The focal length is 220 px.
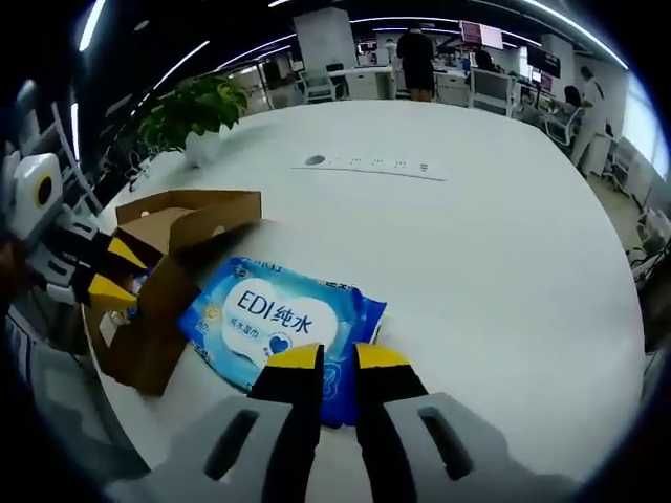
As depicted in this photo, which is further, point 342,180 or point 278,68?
point 278,68

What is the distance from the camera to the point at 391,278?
0.221 meters

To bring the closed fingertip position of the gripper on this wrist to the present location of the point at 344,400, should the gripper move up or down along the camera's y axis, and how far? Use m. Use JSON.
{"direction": "down", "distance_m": 0.048}

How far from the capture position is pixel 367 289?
0.218 meters

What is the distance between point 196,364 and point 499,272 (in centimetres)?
35.2

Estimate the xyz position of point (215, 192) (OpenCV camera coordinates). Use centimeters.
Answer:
(-20.5, -9.4, 32.7)

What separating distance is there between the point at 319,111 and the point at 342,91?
2.624m

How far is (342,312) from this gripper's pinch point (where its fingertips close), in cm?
3.9

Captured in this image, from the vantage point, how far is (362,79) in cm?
226.3

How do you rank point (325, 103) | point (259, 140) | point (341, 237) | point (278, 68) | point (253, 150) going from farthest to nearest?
point (278, 68)
point (325, 103)
point (259, 140)
point (253, 150)
point (341, 237)

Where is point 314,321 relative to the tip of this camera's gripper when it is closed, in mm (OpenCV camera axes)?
(-28, 2, 37)

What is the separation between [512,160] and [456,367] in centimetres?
44.7

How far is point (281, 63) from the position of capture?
12.825ft

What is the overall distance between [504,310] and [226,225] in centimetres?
32.4

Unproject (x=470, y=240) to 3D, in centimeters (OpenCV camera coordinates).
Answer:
(16.2, -0.9, 23.2)

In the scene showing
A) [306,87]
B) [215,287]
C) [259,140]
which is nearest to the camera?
[215,287]

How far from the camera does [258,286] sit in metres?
0.196

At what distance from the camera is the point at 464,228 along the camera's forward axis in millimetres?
245

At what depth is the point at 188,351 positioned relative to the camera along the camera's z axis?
0.195 m

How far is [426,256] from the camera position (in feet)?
0.756

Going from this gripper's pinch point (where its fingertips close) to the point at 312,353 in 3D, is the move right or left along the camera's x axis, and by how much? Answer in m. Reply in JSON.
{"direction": "left", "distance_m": 0.022}

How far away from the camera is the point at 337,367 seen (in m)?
0.139

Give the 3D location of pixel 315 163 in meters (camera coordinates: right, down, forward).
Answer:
(-0.042, -0.167, 0.418)

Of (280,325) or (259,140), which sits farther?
(259,140)

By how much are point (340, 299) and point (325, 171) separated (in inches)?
11.08

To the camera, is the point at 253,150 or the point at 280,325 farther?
the point at 253,150

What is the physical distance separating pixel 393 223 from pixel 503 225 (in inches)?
6.23
